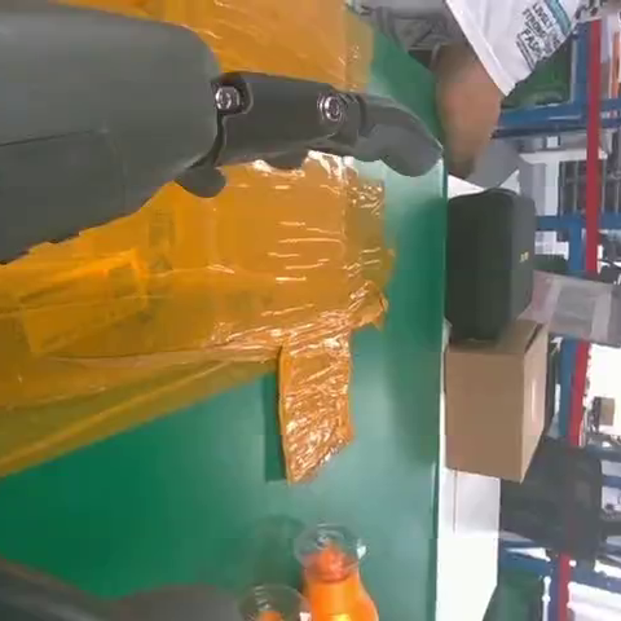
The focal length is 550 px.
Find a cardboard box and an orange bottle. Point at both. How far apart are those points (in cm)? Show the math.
Cardboard box: pixel (494, 374), depth ≈ 82.9 cm
Orange bottle: pixel (331, 550), depth ≈ 48.2 cm
Offset in the image plane ≈ 28.0 cm
Depth offset = 82.9 − 48.2 = 34.7 cm
Total distance = √(offset in the image plane² + depth offset²) = √(28.0² + 34.7²) = 44.6 cm
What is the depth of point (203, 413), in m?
0.372
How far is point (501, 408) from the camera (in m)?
0.833
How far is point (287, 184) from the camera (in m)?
0.449
